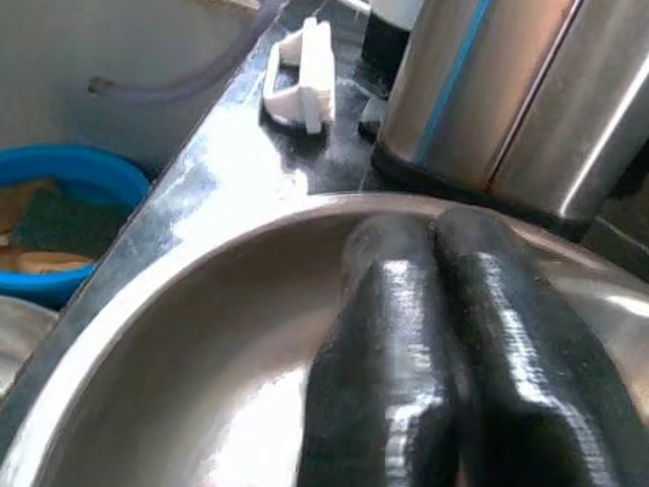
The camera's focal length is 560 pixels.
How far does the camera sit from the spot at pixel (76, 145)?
44.6 cm

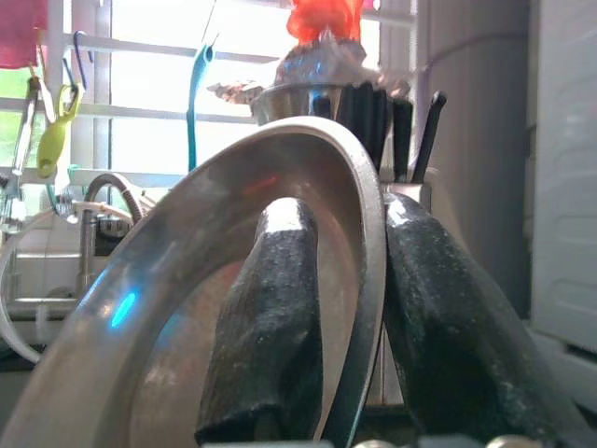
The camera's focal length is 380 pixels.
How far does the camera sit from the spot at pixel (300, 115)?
45.5 cm

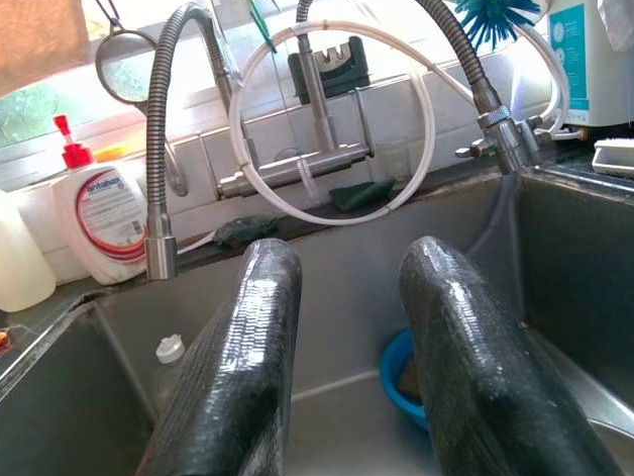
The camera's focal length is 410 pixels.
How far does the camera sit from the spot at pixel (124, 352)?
46.6 cm

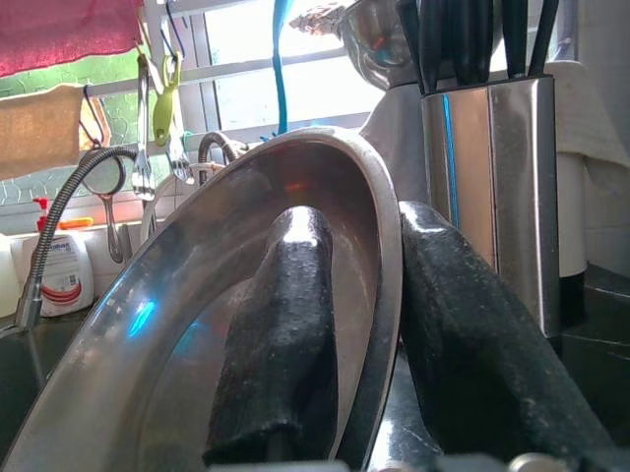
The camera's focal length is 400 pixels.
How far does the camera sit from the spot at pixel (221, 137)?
48.0 cm

